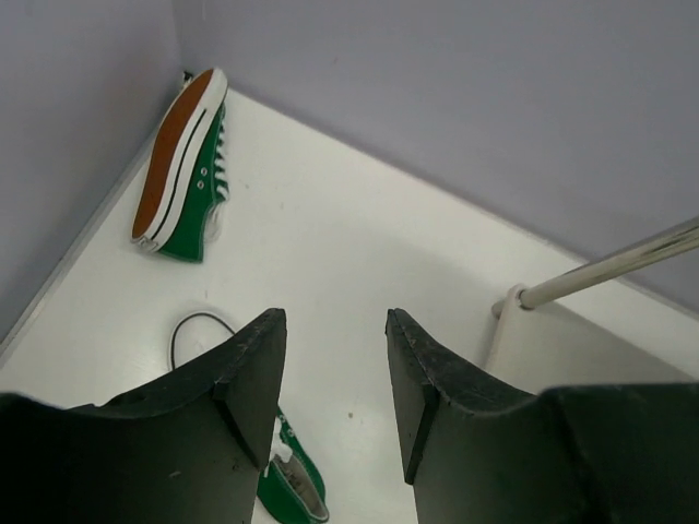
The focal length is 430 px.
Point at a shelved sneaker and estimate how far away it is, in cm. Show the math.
Location: (186, 188)
Endpoints: (153, 152), (222, 170)
Apparent size = sqrt((222 - 153)^2 + (170 - 152)^2) = 71 px
Real size: about 8.5 cm
Distance from the camera = focal length * real size / apparent size = 430 * 8.5 / 71 = 51.5 cm
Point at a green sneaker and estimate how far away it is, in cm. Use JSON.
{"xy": [289, 486], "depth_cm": 42.5}
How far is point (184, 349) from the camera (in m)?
0.491
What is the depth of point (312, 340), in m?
0.536
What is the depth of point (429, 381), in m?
0.081
